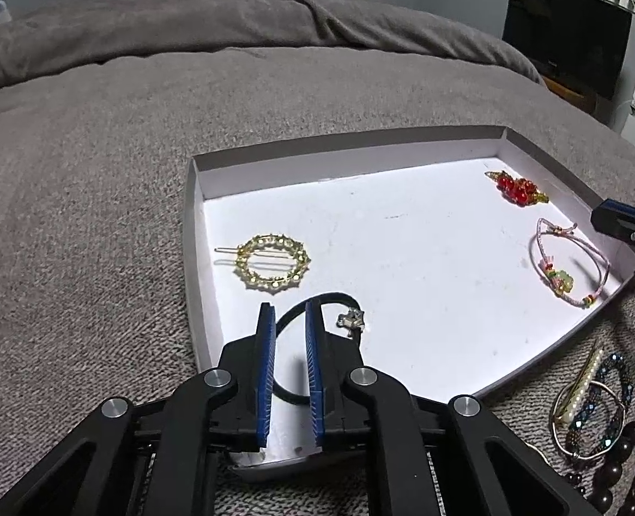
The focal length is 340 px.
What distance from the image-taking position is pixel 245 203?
21.9cm

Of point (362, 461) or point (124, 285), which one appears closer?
point (362, 461)

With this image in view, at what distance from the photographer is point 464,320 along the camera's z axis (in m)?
0.162

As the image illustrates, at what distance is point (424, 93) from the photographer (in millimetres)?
438

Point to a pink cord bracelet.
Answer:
(570, 266)

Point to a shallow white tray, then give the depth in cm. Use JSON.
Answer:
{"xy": [406, 155], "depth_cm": 26.0}

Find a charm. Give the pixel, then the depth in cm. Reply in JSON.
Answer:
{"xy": [351, 320], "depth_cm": 15.9}

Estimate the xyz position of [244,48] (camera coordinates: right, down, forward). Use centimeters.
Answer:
(-13.8, -40.8, 55.5)

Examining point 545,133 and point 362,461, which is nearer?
point 362,461

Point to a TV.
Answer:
[564,35]

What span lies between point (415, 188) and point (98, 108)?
0.390m

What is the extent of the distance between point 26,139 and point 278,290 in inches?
14.71

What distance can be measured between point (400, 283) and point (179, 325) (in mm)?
116

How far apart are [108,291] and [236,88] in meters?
0.335

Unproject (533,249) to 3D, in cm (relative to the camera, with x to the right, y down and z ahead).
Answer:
(15.4, -0.3, 20.3)

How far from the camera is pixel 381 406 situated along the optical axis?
69mm

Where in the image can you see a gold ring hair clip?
(273,262)

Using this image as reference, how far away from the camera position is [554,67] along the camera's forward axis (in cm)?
110.5

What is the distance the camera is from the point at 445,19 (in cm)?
69.5

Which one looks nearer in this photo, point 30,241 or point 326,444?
point 326,444

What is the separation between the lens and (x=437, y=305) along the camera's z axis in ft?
0.555

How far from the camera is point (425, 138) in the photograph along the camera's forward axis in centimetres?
25.8
